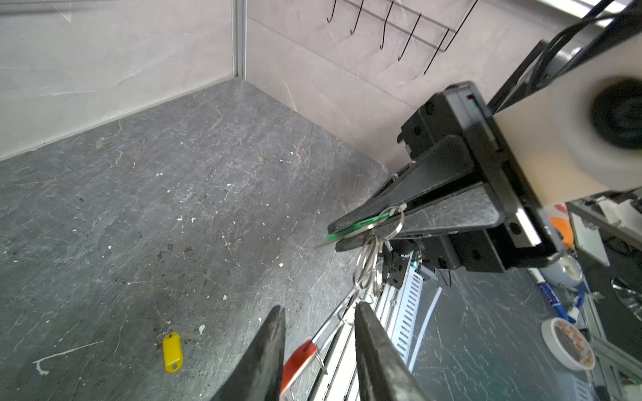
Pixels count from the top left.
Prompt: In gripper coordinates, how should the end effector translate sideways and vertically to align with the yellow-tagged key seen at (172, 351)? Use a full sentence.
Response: In the gripper frame, pointing the fingers straight at the yellow-tagged key seen at (172, 351) calls for a shift of 22 cm to the left and 26 cm down.

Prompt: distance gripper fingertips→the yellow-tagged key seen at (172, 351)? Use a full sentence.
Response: The distance separating the yellow-tagged key seen at (172, 351) from the fingertips is 37 cm.

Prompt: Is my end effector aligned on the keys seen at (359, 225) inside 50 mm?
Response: yes

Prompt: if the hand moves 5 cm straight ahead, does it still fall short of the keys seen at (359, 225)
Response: no

